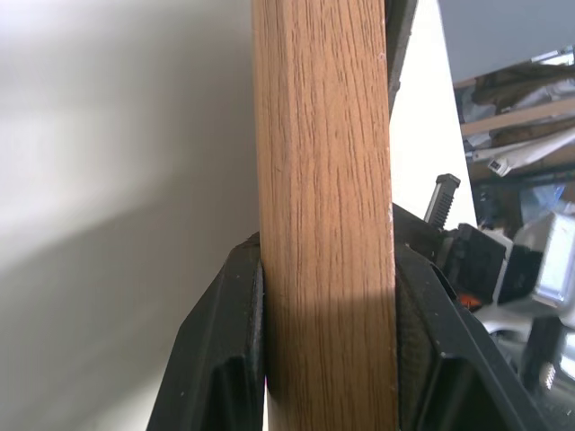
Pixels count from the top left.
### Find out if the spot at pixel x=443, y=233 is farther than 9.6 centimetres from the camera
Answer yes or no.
Yes.

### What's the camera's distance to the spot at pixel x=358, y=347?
6.8 centimetres.

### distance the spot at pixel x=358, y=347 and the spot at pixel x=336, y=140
4.1 centimetres.

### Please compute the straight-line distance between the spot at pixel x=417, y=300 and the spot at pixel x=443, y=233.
15.3 centimetres.

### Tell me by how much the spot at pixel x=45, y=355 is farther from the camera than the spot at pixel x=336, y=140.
2.6 centimetres.

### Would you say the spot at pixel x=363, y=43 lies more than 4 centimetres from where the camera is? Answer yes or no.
Yes.

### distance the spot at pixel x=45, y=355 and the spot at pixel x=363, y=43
11.7 centimetres.

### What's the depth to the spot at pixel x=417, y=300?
6.6 centimetres.

